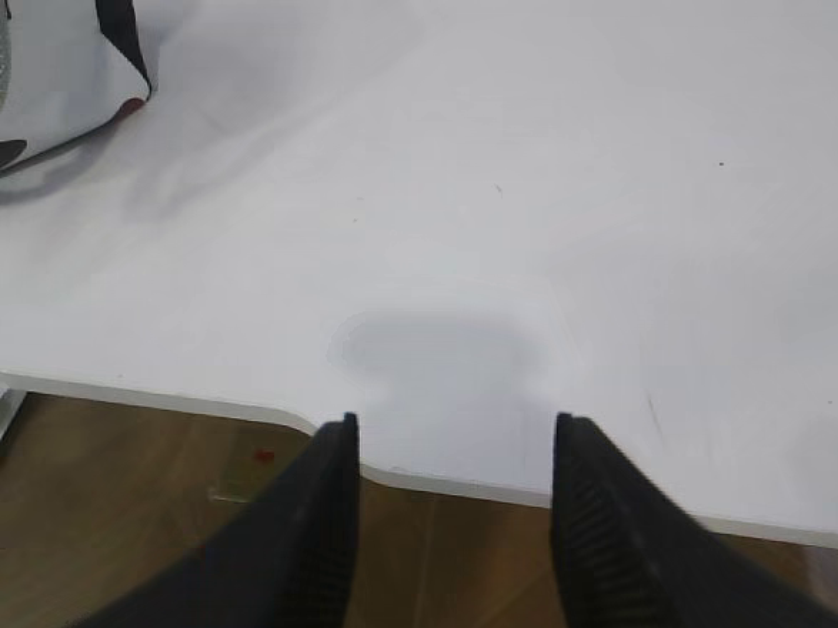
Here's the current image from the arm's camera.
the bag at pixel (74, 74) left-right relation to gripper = left
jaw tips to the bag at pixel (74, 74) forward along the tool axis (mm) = 349
